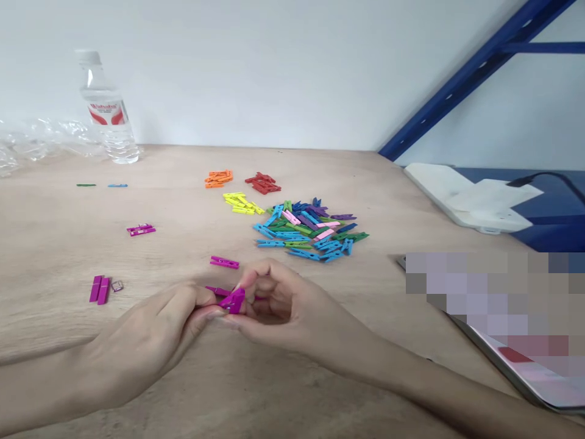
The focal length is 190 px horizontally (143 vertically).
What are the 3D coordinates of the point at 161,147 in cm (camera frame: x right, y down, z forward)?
(-30.6, -24.4, 40.3)

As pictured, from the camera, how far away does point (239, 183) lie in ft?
1.23

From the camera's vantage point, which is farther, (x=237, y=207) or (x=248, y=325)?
(x=237, y=207)

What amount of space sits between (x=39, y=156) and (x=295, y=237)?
1.717 feet

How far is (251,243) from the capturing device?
0.28m

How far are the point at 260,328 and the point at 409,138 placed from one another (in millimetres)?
673

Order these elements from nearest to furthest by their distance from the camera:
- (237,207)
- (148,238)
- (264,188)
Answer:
1. (148,238)
2. (237,207)
3. (264,188)

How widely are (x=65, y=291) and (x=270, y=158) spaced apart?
0.50m

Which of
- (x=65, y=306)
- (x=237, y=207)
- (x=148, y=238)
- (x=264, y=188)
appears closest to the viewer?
(x=65, y=306)

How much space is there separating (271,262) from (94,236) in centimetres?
23.7

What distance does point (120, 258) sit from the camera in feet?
0.60

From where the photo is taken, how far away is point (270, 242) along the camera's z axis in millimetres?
281

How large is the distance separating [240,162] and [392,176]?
0.34 metres

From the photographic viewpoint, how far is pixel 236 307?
0.16 m

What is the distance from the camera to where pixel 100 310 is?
14.2 centimetres

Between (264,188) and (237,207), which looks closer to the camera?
(237,207)

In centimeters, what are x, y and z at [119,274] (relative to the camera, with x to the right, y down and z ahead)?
(-18.9, 8.9, 17.1)

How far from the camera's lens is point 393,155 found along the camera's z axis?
2.256 feet

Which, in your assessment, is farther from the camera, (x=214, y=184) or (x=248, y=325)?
(x=214, y=184)

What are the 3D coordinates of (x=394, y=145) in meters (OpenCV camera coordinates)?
(0.232, -0.252, 0.654)

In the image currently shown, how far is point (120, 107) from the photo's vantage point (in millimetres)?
231

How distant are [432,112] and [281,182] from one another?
1.280ft

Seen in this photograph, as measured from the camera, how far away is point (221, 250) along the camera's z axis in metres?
0.25
